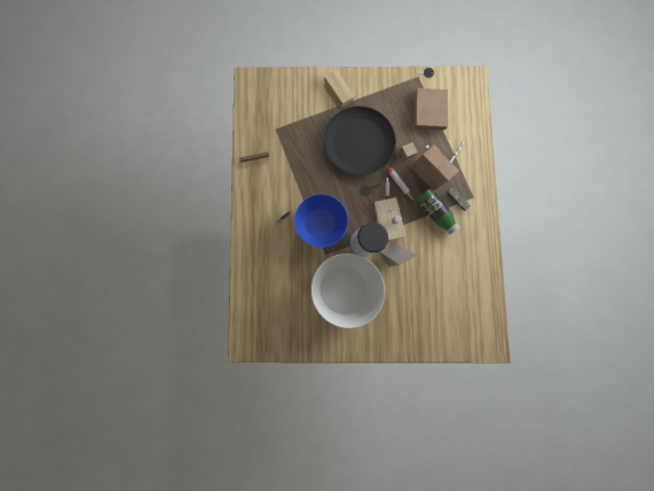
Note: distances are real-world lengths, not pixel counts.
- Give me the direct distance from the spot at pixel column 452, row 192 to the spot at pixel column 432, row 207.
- roughly 8.0 centimetres
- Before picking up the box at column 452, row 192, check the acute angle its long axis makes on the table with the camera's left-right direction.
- roughly 47°
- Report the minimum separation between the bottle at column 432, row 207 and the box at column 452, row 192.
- roughly 3.2 centimetres
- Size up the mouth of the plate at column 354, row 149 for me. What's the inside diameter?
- roughly 17.1 centimetres
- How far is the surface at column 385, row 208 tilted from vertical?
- roughly 88°
